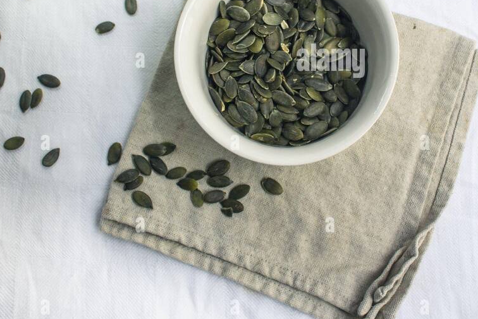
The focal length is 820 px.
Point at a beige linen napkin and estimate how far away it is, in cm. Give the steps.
Location: (321, 202)
Edge pixels: (107, 231), (462, 146)
Size in pixels = √((462 − 107)² + (231 − 146)²) = 365 px
True size ≈ 19.8 cm
Depth = focal length × true size / size in pixels = 820 × 19.8 / 365 = 44.5 cm
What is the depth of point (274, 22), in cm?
42.0
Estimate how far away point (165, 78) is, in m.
0.449
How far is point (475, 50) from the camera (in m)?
0.464
